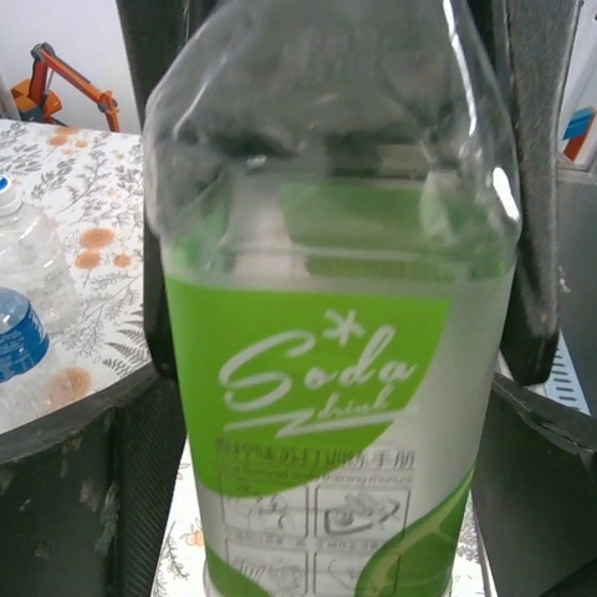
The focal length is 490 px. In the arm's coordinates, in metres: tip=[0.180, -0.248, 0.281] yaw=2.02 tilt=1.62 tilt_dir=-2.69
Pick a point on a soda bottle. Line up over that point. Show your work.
Soda bottle: at (332, 372)
Spot straight below the gripper: (298, 587)
Error right in the image: about -0.002 m
Error up in the image: about -0.049 m (measured in the arm's xy plane; from this camera angle, the point appears above the landing spot)
Image right, in the arm's axes = (cos(yaw), sin(yaw)) = (cos(2.02), sin(2.02)) = (-0.434, 0.901)
Image up, in the arm's axes = (-sin(yaw), cos(yaw)) = (-0.901, -0.434)
Move = error right * image right + error up * image up = -0.002 * (-0.434, 0.901) + (-0.049) * (-0.901, -0.434) = (0.045, 0.019) m
New position = tip + move = (0.180, -0.248) + (0.045, 0.019) = (0.225, -0.229) m
Distance to move = sqrt(0.045^2 + 0.019^2) = 0.049 m
Lined up before moving (within 0.02 m)? 0.049 >= 0.02, so no
